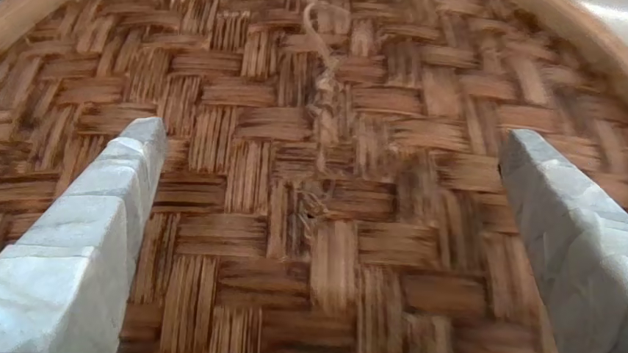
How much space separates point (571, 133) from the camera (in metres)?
0.17

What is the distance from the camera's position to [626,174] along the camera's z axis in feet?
0.53

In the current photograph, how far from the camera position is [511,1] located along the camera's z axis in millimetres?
205

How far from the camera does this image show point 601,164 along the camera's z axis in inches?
6.38

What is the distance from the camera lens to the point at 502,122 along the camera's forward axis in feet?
0.55
